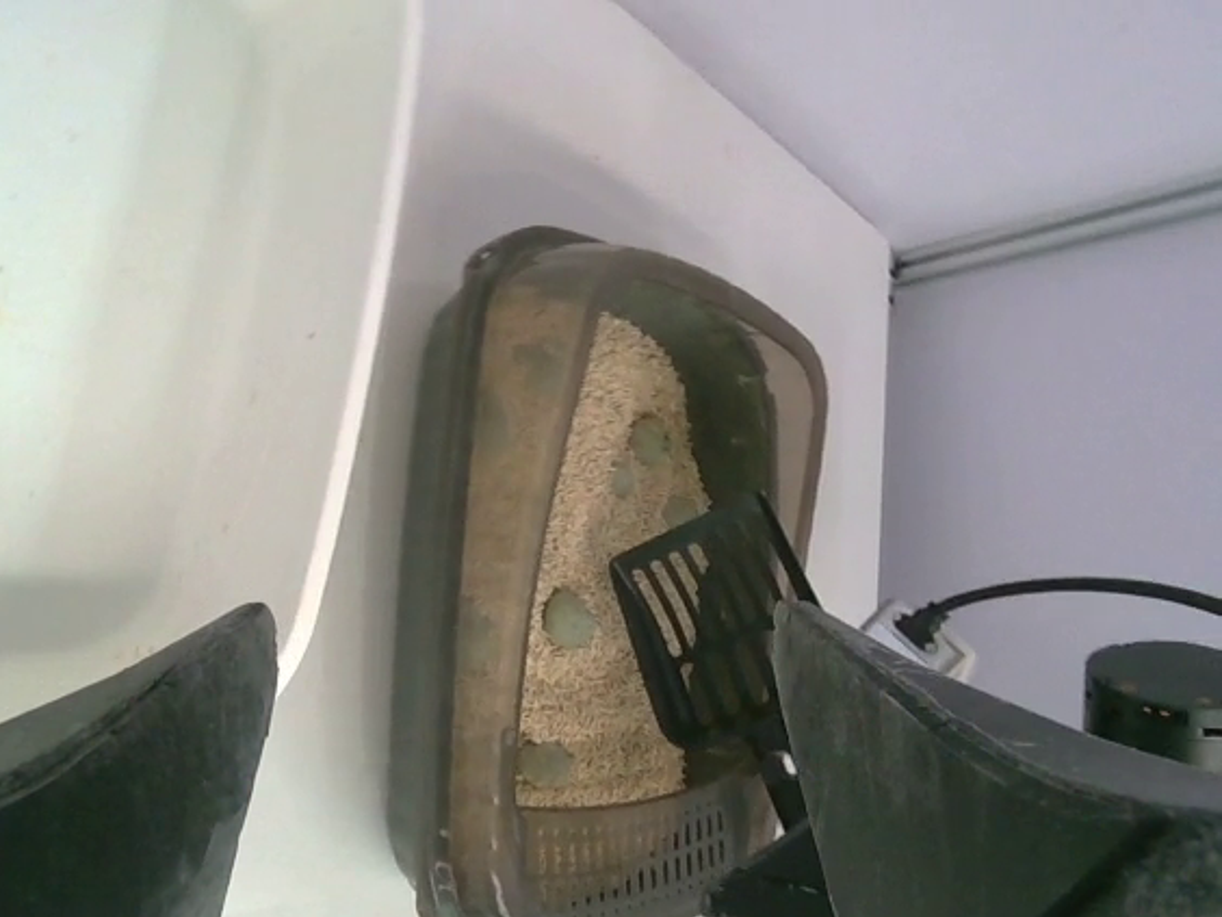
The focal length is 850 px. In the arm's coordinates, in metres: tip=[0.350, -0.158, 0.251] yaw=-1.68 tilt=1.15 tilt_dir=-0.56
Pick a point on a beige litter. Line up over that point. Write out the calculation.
Beige litter: pixel (594, 748)
Spot straight below the gripper: (99, 613)
Gap right in the picture ≈ 0.257 m
Gap up in the picture ≈ -0.080 m
Picture right, in the arm's axes = (cos(yaw), sin(yaw)) = (cos(-1.68), sin(-1.68)) = (-0.109, -0.994)
Picture up, in the arm's axes = (-sin(yaw), cos(yaw)) = (0.994, -0.109)
Move = gap right * picture right + gap up * picture up = 0.257 * (-0.109, -0.994) + (-0.080) * (0.994, -0.109) = (-0.108, -0.247) m
Goal = tip + move = (0.350, -0.158) + (-0.108, -0.247) = (0.242, -0.405) m
Length of the move = sqrt((-0.108)^2 + (-0.247)^2) = 0.270 m
Lined up already (within 0.02 m)? 0.270 >= 0.02, so no
